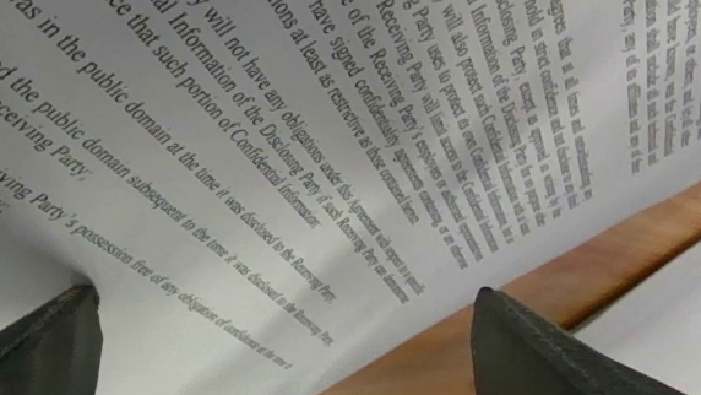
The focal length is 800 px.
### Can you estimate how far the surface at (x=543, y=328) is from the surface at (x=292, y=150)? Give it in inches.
2.0

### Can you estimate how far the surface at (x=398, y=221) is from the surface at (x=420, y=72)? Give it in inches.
1.8

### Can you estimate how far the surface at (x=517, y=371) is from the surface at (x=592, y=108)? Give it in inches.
2.7

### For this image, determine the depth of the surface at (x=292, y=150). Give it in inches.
5.4

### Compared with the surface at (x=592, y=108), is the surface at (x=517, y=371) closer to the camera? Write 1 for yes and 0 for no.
1

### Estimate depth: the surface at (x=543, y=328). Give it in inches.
4.8

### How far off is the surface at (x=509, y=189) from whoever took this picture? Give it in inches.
7.1

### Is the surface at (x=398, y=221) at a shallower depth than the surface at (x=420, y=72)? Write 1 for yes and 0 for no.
0

